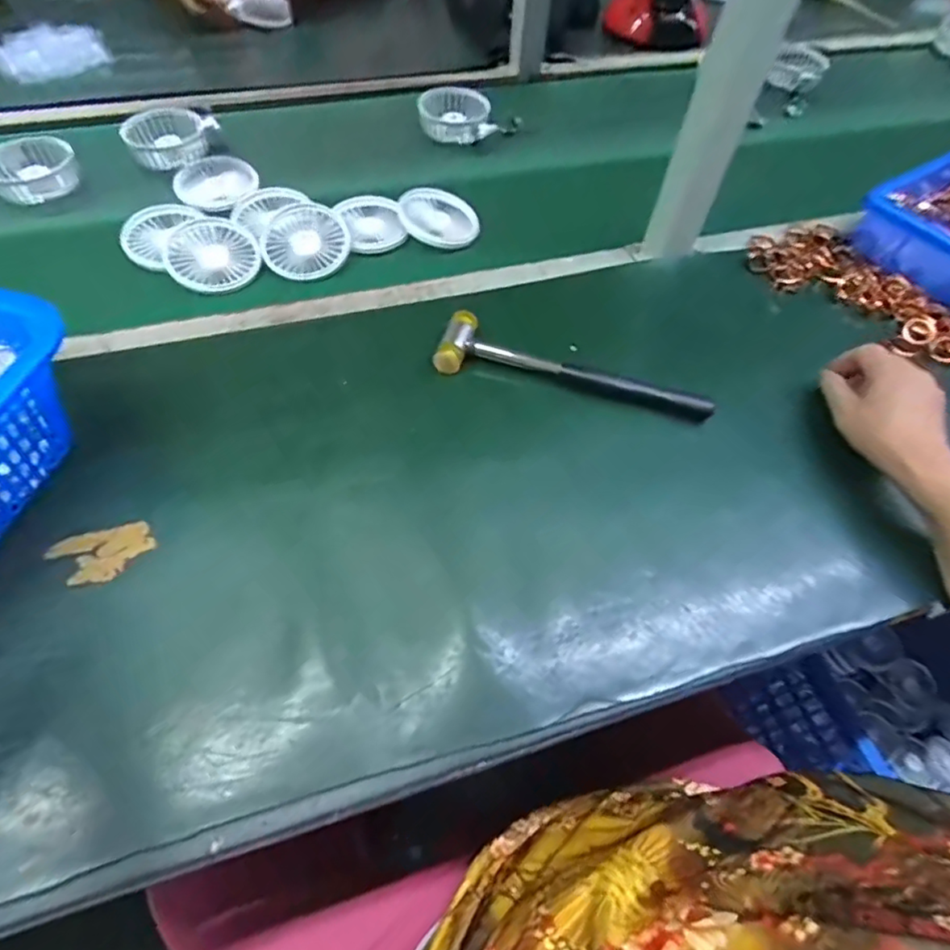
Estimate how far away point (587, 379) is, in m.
0.495
